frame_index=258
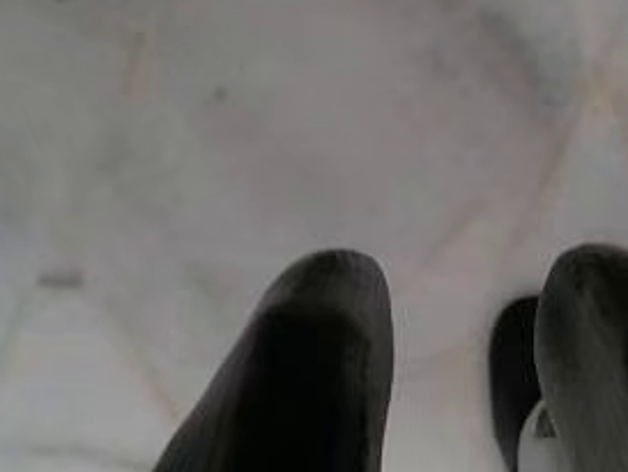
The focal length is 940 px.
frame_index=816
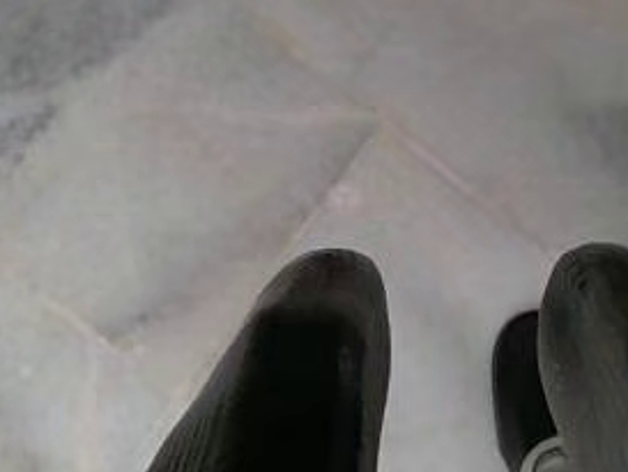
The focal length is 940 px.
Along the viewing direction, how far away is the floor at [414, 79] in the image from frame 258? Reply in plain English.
In camera coordinates, the floor at [414, 79] in the image from frame 258 has a depth of 64.5 cm.
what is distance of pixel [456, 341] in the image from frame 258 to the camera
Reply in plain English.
From where the picture was taken, pixel [456, 341] in the image from frame 258 is about 62.8 cm away.
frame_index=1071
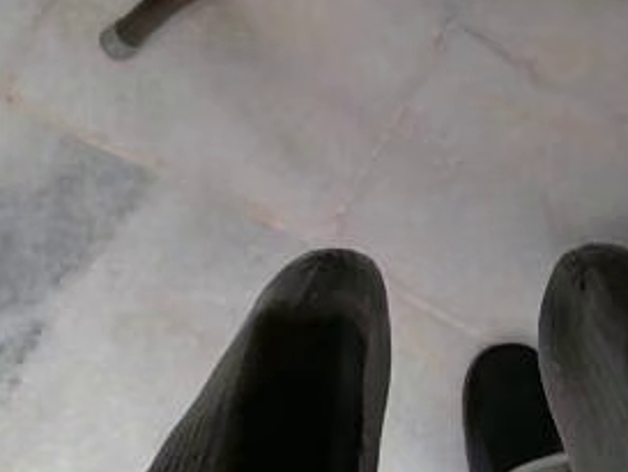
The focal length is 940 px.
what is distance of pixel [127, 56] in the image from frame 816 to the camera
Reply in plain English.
From the lens, pixel [127, 56] in the image from frame 816 is about 69.2 cm away.
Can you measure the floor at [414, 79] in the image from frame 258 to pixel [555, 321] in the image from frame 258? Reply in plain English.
Straight-line distance, the floor at [414, 79] in the image from frame 258 to pixel [555, 321] in the image from frame 258: 56.9 cm.
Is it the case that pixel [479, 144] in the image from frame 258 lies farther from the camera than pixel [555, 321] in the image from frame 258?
Yep
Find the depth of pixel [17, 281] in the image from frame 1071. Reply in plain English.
The estimated depth of pixel [17, 281] in the image from frame 1071 from the camera is 68.8 cm.
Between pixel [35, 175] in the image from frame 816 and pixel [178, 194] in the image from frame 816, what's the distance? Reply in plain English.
Between pixel [35, 175] in the image from frame 816 and pixel [178, 194] in the image from frame 816, the distance is 10.7 cm.
